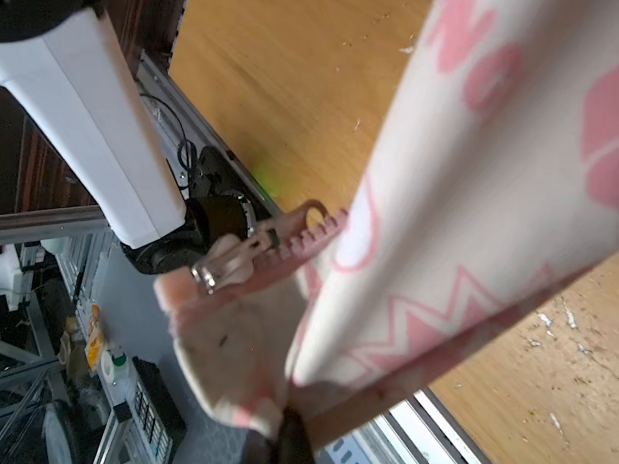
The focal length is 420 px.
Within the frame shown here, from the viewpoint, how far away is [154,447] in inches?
24.31

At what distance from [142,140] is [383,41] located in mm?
204

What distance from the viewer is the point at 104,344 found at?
75.1 cm

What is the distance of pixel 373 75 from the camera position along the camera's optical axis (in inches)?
13.36

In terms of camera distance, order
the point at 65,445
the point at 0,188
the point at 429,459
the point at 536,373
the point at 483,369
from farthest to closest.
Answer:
the point at 65,445 > the point at 0,188 > the point at 429,459 > the point at 483,369 > the point at 536,373

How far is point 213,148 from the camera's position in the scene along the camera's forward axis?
48.0 centimetres

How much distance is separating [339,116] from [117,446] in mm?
697

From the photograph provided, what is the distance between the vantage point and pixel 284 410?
86 mm

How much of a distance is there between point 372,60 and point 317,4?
8.1cm

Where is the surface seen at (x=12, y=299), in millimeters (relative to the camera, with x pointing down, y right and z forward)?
(186, -876, 1165)

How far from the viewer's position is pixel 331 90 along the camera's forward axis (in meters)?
0.369

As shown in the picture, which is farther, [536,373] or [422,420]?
[422,420]

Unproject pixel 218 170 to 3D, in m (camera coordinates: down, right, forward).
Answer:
(-0.067, -0.106, 0.469)

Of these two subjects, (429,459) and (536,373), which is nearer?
(536,373)

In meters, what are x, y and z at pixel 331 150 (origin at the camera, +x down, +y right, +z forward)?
(-0.069, 0.019, 0.376)

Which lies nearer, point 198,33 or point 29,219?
point 198,33

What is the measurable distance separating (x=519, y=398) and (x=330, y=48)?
0.289 metres

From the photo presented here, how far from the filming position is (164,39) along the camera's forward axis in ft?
1.865

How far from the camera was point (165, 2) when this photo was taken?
1.812 feet

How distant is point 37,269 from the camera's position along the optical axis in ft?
3.769

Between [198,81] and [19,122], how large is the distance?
0.882 feet

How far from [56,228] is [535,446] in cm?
68.3

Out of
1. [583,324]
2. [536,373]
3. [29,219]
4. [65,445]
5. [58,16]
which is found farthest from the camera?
[65,445]
